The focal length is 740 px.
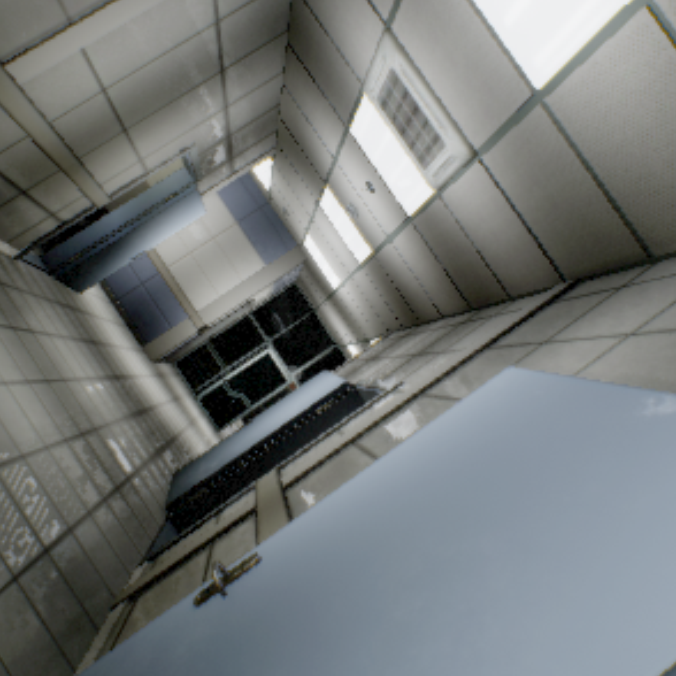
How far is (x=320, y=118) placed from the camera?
710 centimetres

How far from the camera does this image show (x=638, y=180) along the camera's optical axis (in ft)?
11.1

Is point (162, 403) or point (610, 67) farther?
point (162, 403)

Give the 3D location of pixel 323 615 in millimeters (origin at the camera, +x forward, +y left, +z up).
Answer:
(1604, 36, -581)

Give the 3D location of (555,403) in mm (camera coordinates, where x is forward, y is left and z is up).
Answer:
(1890, -541, -157)

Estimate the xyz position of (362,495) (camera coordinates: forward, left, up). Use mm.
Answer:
(2130, -63, -439)

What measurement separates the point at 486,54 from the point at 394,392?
2.34 metres

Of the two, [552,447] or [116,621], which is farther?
[116,621]

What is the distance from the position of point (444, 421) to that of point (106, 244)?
23.9 ft

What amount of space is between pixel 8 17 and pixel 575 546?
3942 millimetres

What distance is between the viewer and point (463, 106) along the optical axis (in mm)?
4383

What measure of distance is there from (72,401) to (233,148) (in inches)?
155

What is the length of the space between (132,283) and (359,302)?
168 inches

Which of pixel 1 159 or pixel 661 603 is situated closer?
pixel 661 603

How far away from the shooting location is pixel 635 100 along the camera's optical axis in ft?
9.98

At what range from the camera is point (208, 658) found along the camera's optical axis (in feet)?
5.75

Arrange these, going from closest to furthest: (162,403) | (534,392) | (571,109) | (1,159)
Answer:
(534,392), (571,109), (1,159), (162,403)

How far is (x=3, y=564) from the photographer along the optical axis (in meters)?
3.23

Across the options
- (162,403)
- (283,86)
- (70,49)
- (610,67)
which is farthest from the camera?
(162,403)

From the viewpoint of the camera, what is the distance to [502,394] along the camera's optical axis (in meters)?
2.19

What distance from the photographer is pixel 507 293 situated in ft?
18.6

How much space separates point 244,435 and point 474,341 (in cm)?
332

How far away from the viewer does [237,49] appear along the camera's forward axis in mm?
6086
